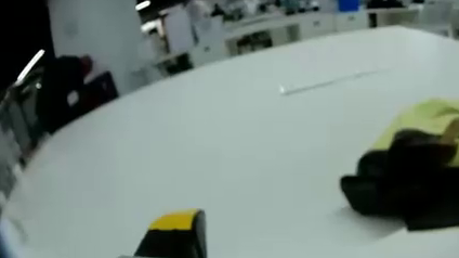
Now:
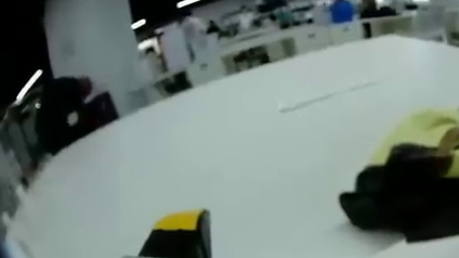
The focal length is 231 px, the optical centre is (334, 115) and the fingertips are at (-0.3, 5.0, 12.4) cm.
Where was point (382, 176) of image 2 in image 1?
[384, 161]
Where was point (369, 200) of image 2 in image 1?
[371, 184]
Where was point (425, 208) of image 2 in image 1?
[428, 196]
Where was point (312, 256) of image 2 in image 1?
[310, 241]
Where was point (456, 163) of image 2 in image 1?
out of view
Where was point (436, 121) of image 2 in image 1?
[441, 111]
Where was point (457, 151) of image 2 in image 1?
out of view
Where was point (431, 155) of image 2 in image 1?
[435, 142]
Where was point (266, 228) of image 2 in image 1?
[264, 211]
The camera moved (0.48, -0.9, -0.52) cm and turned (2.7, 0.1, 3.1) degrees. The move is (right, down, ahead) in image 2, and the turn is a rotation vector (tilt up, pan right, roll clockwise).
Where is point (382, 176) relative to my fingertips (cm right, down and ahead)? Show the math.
Match in image 1: (384, 161)
Lens distortion: small
Without the rotation = (384, 161) rotated by (-2.7, -0.1, -3.1) degrees = (387, 170)
Shift in y = 170 - 176 = -6 px, too small to triangulate
Depth by eye ≈ 22.1 cm
Right of the camera ≈ 4.8 cm
Down from the camera ≈ 6.1 cm
From the fingertips = (right, down, depth) - fingertips = (4.8, 6.1, 22.1) - (-0.3, 5.0, 12.4) = (5.1, 1.1, 9.7) cm
Is that point where the fingertips would close? no
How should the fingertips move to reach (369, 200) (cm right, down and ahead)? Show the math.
Match in image 1: (371, 184)
Lens distortion: small
Without the rotation = (371, 184) rotated by (-2.7, -0.1, -3.1) degrees = (375, 194)
Shift in x = 375 - 369 = 6 px, too small to triangulate
Depth by eye ≈ 20.7 cm
Right of the camera ≈ 3.4 cm
Down from the camera ≈ 8.0 cm
From the fingertips = (right, down, depth) - fingertips = (3.4, 8.0, 20.7) - (-0.3, 5.0, 12.4) = (3.7, 3.0, 8.3) cm
Is that point where the fingertips would close? no
